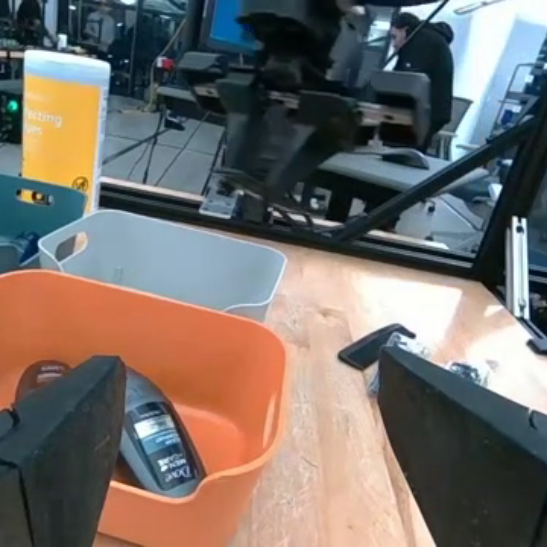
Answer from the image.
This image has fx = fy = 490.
Forward distance along the gripper's pointing direction, fingertips to the orange bin near <64, 318>, in cm?
Answer: About 22.8cm along the axis.
Checking alignment with the orange bin near <64, 318>: does the arm go left or right?
Answer: Confirmed: left.
How far ahead of the fingertips is the grey bin near <195, 266>, measured along the gripper's pointing direction, in cm?
Answer: 38.0cm more.
Give the lateral move that would center the gripper on the grey bin near <195, 266>. Give it in cm.
Answer: Close to 2.1cm left.
